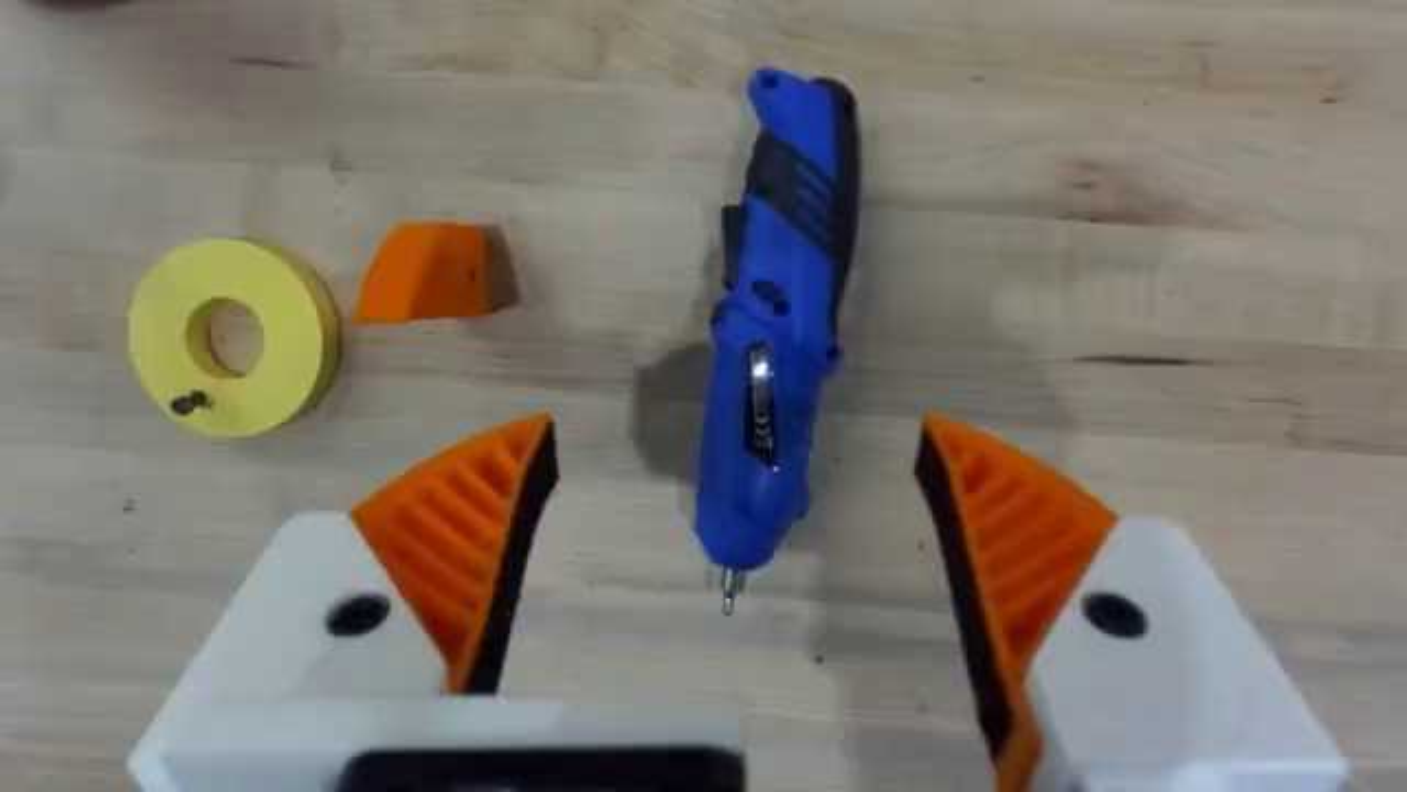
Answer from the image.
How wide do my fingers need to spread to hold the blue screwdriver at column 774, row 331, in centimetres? Around 5.3 cm, I'd say.
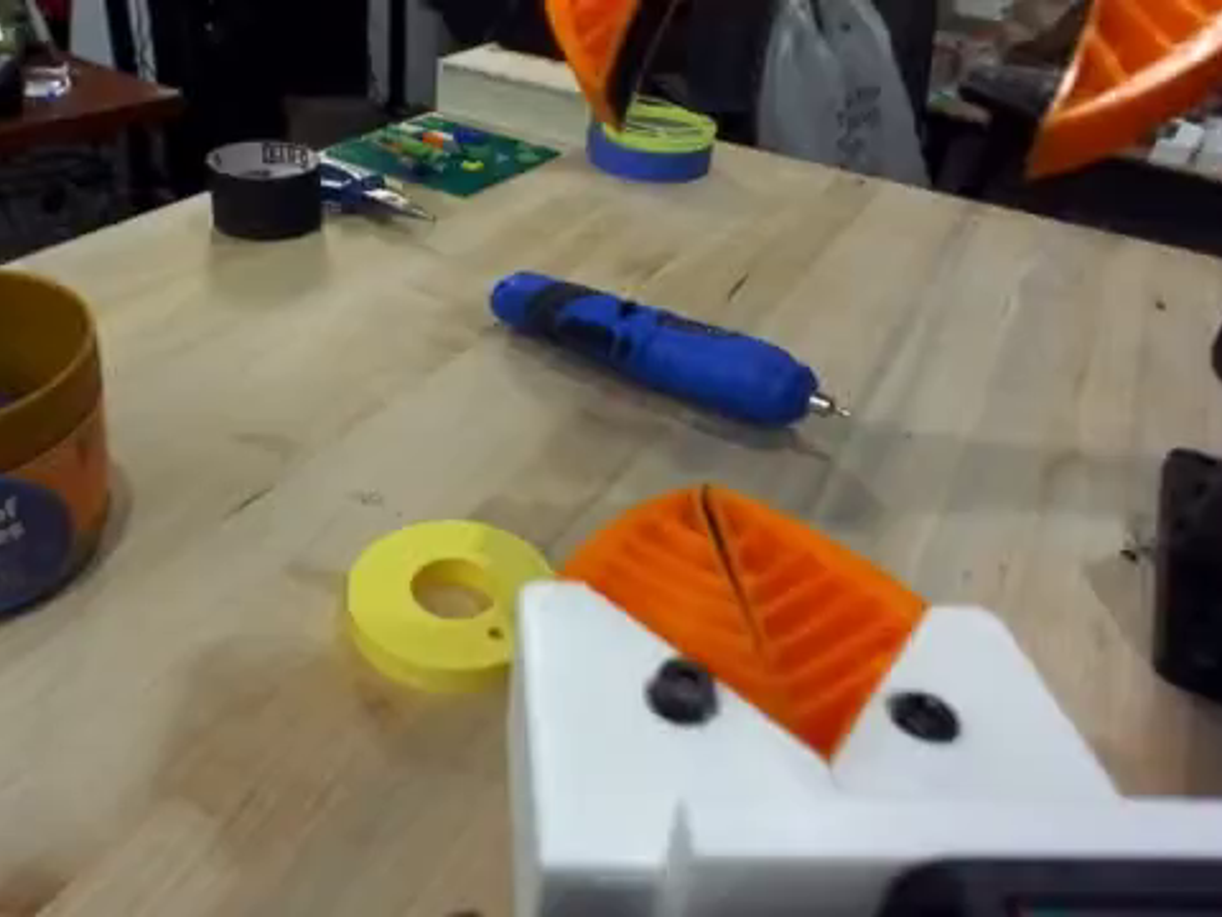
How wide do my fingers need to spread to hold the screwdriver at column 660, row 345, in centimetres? Around 4.5 cm, I'd say.
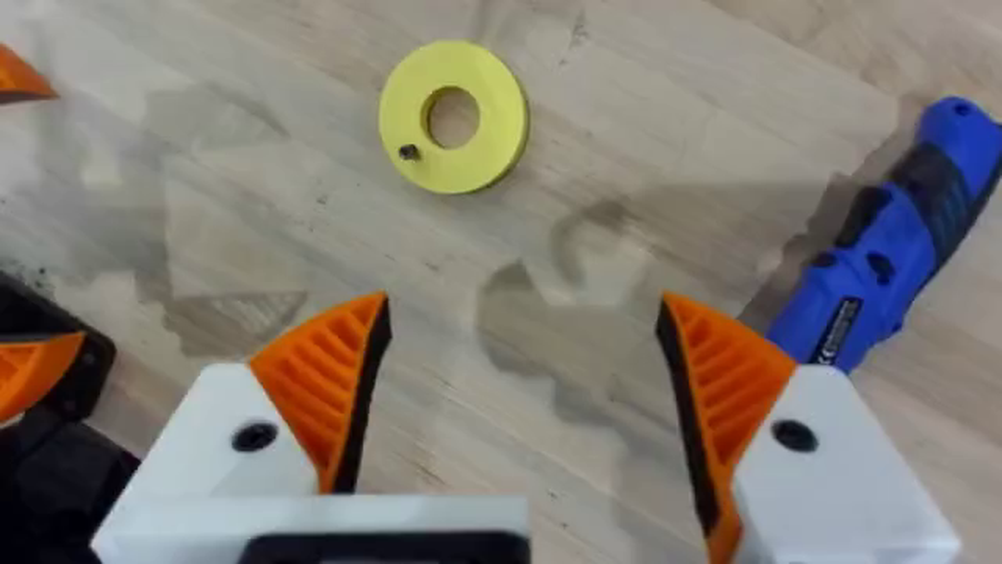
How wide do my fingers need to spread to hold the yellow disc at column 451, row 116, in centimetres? Around 9.0 cm, I'd say.
